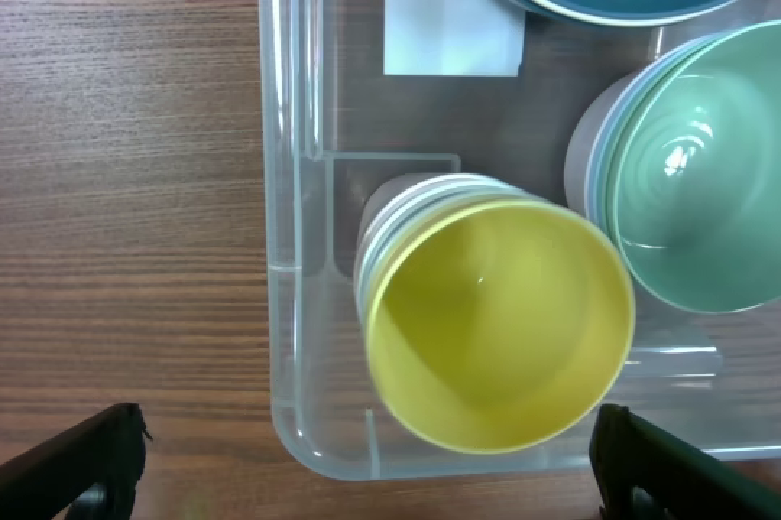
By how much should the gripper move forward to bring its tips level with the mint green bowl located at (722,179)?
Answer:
Estimated 16.6 cm.
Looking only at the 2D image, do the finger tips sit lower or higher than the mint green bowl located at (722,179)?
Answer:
In the 2D image, the finger tips appear lower than the mint green bowl located at (722,179).
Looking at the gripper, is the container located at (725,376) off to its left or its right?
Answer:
Right, no doubt.
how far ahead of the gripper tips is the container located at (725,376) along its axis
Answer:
Close to 17.8 cm.
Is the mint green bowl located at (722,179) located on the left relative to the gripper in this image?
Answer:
no
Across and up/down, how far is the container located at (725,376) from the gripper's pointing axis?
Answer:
Go 24.0 cm right and 13.6 cm down.
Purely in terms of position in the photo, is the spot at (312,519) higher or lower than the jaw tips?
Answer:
In the photo, the spot at (312,519) appears lower than the jaw tips.
